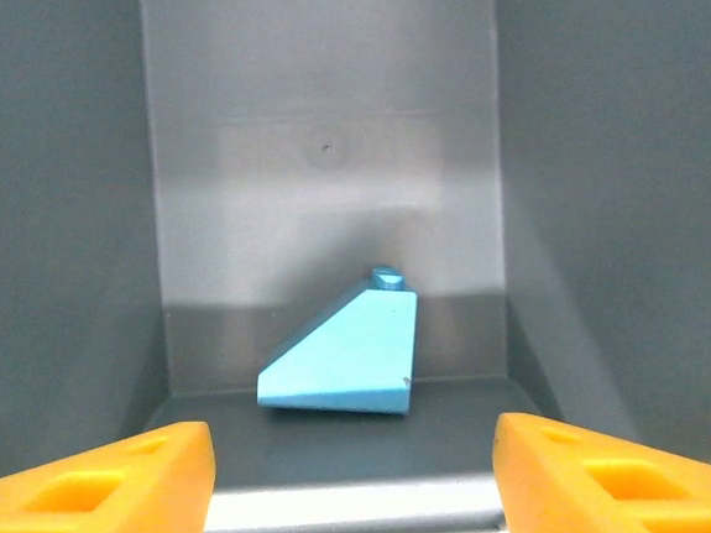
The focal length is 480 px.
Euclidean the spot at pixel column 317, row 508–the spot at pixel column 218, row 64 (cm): 14.9
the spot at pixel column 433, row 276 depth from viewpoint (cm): 18.2
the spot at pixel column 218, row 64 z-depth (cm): 17.1
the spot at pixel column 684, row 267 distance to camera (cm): 10.7
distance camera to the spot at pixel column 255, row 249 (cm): 17.7
